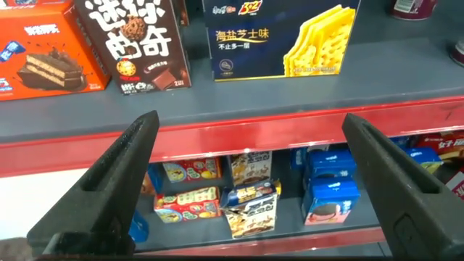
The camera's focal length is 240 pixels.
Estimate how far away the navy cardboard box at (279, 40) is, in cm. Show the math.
Real size ≈ 15.9 cm
Edges: (208, 40), (348, 40)
Size in pixels = 348 − 208 = 140 px
Depth = focal length × real size ÷ size in pixels = 240 × 15.9 ÷ 140 = 27.3 cm
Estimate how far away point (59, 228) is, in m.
0.063
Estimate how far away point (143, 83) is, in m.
0.289
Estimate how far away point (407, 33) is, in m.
0.370
